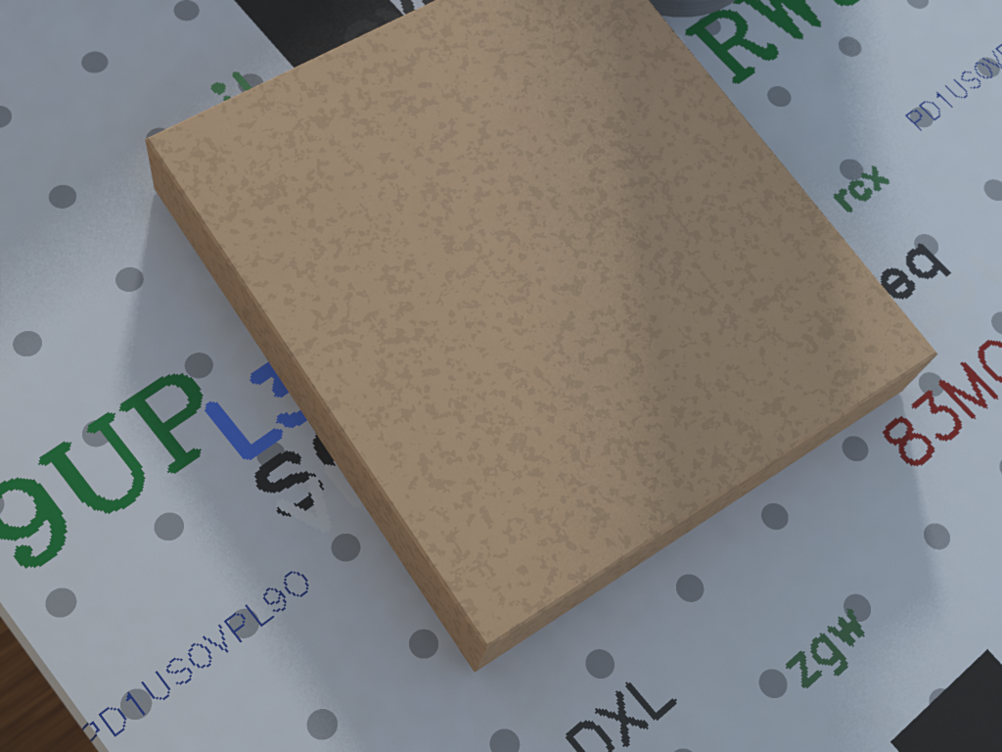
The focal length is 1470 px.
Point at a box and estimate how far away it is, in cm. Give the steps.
Location: (531, 292)
Opposite edges: (383, 26), (708, 517)
Span in pixels = √((708 − 383)² + (517 − 26)²) = 589 px
Actual span ≈ 17.0 cm
Depth = focal length × actual span ÷ span in pixels = 1470 × 17.0 ÷ 589 = 42.4 cm
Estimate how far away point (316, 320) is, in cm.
39.0
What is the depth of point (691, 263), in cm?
41.1
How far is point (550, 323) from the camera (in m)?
0.40
